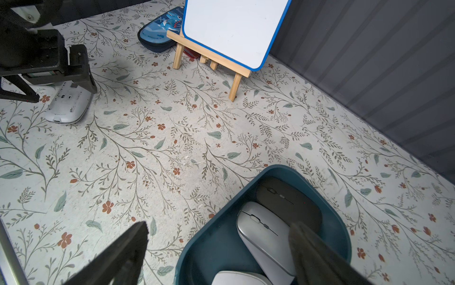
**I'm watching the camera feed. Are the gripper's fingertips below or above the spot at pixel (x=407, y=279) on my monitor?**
above

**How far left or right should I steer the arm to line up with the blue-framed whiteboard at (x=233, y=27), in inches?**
right: 0.9 in

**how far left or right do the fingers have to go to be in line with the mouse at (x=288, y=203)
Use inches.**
right: 4.4 in

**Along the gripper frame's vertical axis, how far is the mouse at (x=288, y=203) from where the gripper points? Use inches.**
down: 4.7 in

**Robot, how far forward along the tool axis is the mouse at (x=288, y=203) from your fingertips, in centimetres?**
13.2 cm

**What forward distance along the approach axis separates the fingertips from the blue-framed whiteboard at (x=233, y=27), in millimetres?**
335 mm

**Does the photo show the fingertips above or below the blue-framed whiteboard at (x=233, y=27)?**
below

